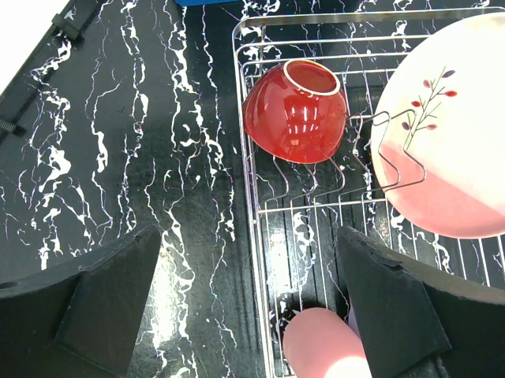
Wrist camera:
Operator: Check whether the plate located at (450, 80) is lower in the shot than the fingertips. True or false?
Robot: False.
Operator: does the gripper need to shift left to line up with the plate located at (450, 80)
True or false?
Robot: False
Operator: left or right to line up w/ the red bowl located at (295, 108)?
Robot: Easy: right.
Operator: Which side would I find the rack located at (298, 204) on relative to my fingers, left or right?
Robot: Confirmed: right.
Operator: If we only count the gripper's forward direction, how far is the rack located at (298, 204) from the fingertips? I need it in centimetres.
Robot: Around 16.3 centimetres forward.
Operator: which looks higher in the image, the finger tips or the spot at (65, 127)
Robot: In the image, the spot at (65, 127) appears higher than the finger tips.
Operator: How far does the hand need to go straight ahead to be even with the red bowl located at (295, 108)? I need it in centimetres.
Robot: 16.3 centimetres forward.
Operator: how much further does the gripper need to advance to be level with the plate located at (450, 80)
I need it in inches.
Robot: Around 7.9 inches to go.
